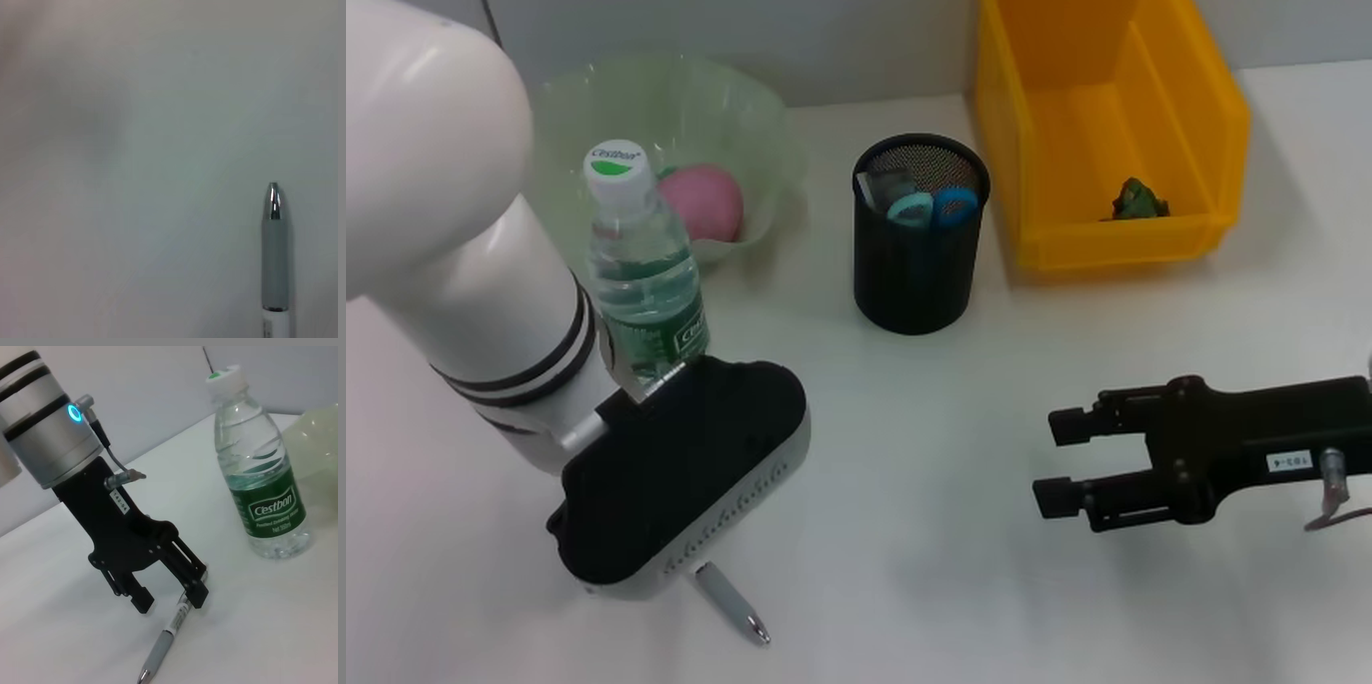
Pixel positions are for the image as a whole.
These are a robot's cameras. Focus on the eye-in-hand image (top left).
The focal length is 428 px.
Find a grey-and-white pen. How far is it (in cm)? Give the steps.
Position in the image: (273, 257)
Edge pixels: (262, 260), (287, 260)
Size in pixels = 287 - 262 = 25 px
Physical size ≈ 1.1 cm
Depth = focal length · physical size / size in pixels = 428 · 1.1 / 25 = 18.8 cm
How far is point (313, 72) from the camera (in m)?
0.198
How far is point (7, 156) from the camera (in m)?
0.221
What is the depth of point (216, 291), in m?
0.205
